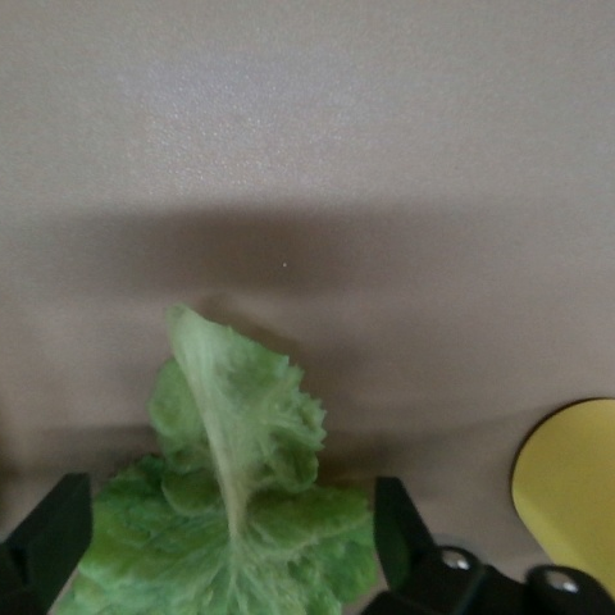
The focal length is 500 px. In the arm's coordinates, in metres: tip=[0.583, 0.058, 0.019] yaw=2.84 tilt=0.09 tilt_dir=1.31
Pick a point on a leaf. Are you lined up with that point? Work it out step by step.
Leaf: pixel (221, 525)
Spot straight below the gripper: (238, 482)
Offset right in the image ≈ -0.007 m
Offset up in the image ≈ -0.021 m
Image right, in the arm's axes = (cos(yaw), sin(yaw)) = (cos(2.84), sin(2.84)) = (-0.955, 0.297)
Image up, in the arm's axes = (-sin(yaw), cos(yaw)) = (-0.297, -0.955)
Move = offset right * image right + offset up * image up = -0.007 * (-0.955, 0.297) + (-0.021) * (-0.297, -0.955) = (0.013, 0.018) m
Goal = tip + move = (0.583, 0.058) + (0.013, 0.018) = (0.596, 0.076) m
Distance to move = sqrt(0.013^2 + 0.018^2) = 0.022 m
Lined up (within 0.02 m)? 0.022 >= 0.02, so no
